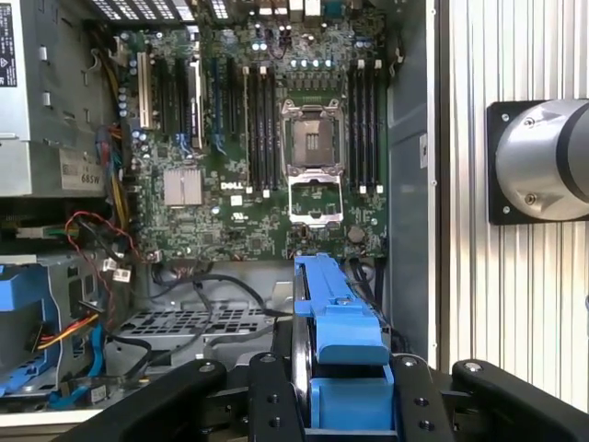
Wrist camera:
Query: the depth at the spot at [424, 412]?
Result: 8.6 centimeters.
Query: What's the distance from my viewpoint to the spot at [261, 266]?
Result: 46.9 centimeters.
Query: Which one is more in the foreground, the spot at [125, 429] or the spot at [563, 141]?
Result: The spot at [125, 429].
